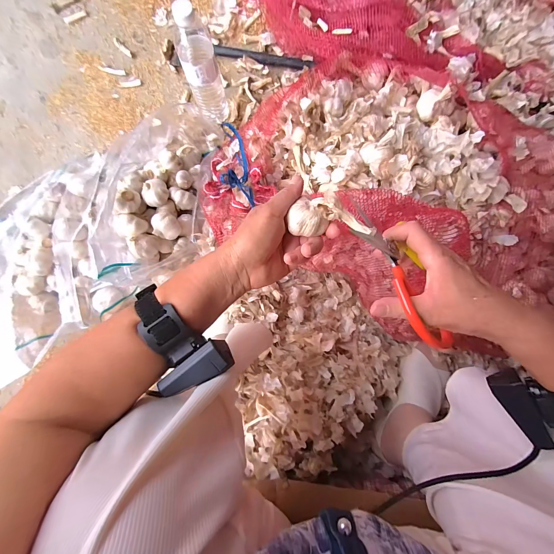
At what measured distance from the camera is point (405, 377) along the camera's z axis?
545 mm

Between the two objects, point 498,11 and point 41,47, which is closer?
point 498,11

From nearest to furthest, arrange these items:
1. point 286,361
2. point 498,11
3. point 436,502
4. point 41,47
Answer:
point 436,502
point 286,361
point 498,11
point 41,47

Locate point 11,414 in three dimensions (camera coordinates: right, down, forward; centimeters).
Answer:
(-21.3, 11.0, 23.0)

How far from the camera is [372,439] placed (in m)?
0.551

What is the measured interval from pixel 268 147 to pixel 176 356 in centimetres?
42.3

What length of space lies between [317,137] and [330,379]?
1.402 feet

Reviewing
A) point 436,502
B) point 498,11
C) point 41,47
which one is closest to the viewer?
point 436,502

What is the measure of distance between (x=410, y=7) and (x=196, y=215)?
1.897 feet

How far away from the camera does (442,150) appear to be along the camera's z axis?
1.521 feet

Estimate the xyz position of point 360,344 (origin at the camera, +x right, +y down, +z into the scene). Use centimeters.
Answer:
(15.9, 12.7, 53.4)

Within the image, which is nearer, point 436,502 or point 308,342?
point 436,502

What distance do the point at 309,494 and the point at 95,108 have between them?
34.82 inches

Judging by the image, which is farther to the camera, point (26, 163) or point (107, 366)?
point (26, 163)

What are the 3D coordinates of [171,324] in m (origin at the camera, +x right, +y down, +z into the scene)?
(-0.095, 0.043, 0.255)

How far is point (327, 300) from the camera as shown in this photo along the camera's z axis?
1.905 feet

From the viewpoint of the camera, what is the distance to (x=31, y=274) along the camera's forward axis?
22.10 inches

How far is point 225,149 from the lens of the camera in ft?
1.737

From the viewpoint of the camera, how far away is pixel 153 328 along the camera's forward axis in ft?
0.832

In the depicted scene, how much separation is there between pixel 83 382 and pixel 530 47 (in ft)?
2.909

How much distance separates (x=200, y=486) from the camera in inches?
7.54

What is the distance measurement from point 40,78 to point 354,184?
748 mm

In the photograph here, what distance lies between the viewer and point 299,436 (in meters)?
0.464
